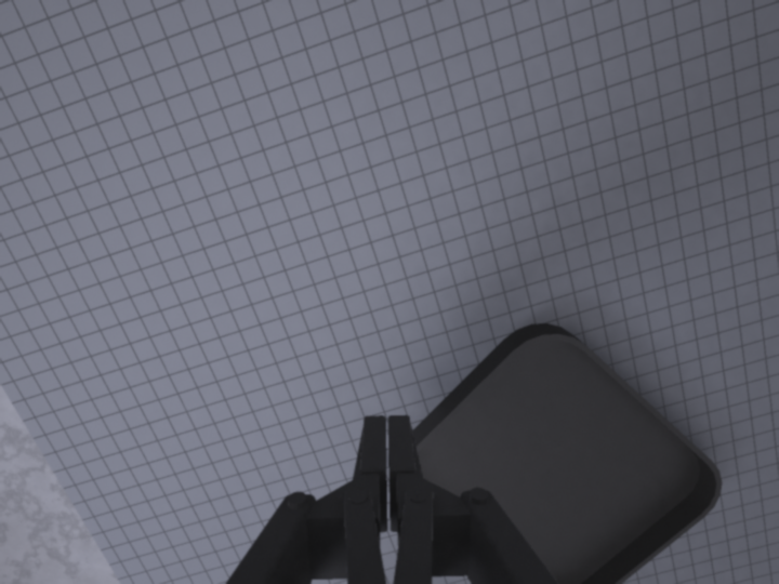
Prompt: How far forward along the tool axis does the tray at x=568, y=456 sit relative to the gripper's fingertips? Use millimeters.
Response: 37mm

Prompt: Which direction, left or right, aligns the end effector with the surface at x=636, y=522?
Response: right

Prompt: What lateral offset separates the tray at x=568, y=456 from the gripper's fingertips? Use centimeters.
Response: right 8.2cm

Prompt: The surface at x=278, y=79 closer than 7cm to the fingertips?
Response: no

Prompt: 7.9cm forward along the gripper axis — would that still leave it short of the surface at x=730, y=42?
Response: no

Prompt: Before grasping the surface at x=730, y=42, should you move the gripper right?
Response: yes

